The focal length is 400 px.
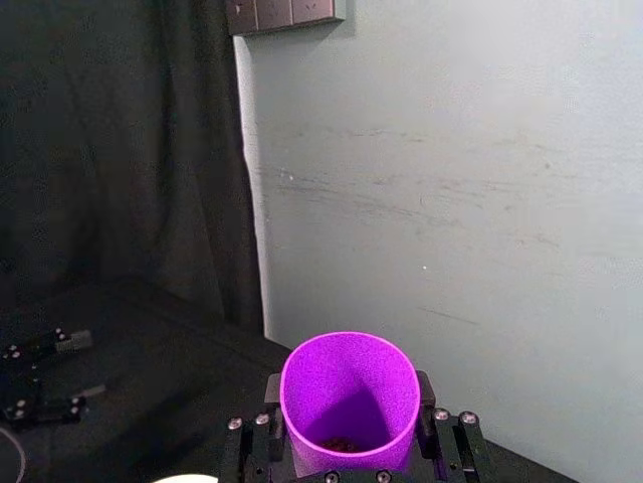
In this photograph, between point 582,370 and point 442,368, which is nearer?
point 582,370

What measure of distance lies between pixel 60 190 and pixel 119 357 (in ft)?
1.19

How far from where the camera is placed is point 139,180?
81.7cm

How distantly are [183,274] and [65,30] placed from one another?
51.9 centimetres

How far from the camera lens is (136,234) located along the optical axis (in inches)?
33.46

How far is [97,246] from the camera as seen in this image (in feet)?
2.67

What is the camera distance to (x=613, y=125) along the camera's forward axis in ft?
1.67

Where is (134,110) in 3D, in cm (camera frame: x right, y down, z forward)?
(-36.7, -25.9, 77.2)

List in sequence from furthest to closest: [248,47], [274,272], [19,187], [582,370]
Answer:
[274,272]
[248,47]
[19,187]
[582,370]

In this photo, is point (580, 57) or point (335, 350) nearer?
point (335, 350)

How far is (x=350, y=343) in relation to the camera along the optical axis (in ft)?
0.55

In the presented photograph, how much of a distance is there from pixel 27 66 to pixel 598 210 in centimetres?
93.0

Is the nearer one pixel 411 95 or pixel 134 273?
pixel 411 95

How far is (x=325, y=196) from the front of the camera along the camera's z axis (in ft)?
2.73

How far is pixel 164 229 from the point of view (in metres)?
0.88

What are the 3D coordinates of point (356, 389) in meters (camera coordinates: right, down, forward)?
(0.015, 0.065, 0.172)

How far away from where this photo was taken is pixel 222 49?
2.642 feet

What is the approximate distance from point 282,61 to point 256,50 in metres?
0.08

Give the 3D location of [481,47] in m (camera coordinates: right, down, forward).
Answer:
(0.235, -0.283, 0.573)

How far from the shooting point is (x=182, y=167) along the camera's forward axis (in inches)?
33.64

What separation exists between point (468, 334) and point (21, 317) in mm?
815

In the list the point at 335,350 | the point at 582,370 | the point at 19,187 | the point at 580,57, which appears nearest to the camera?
the point at 335,350

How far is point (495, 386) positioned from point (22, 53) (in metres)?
1.02
